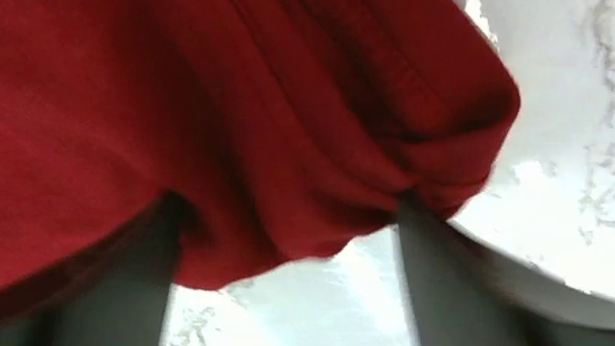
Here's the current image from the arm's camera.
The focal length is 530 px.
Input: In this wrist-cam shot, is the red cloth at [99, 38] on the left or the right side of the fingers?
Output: left
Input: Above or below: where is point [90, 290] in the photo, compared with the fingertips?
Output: below
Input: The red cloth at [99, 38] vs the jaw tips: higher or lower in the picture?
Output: higher
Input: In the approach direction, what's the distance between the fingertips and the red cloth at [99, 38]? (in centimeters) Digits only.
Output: 1.9
